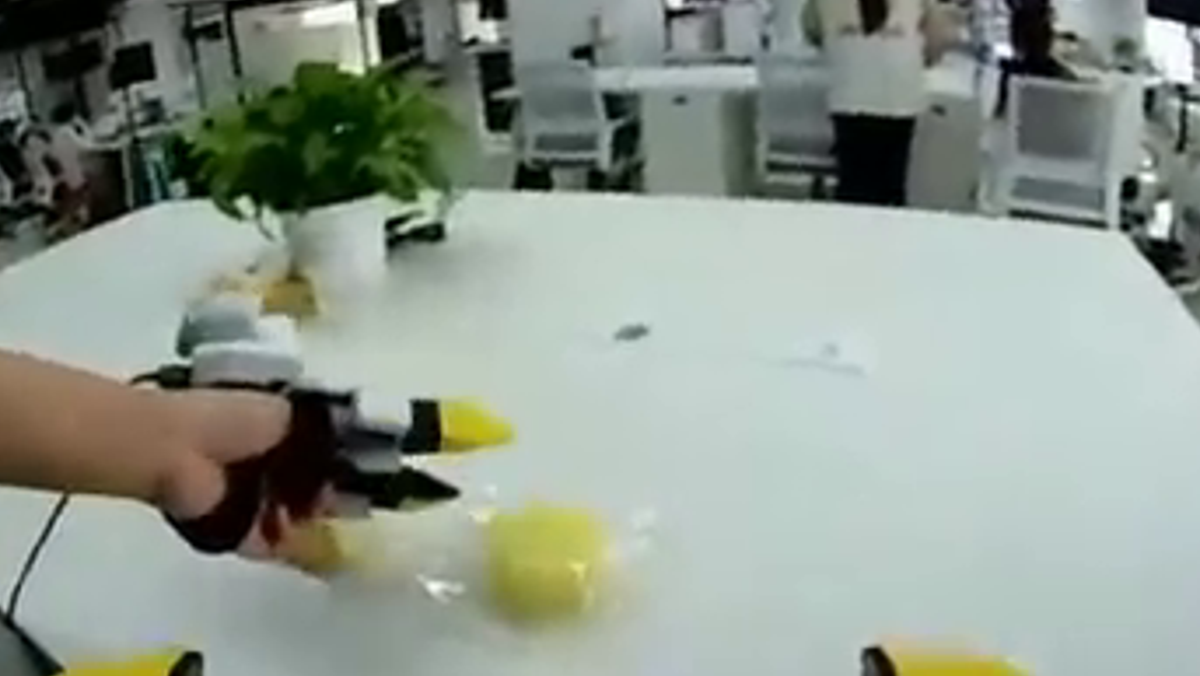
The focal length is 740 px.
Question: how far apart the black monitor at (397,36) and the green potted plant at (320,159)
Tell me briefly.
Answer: Approximately 195.6 inches.

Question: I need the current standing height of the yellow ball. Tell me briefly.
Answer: It stands 1.6 inches high.

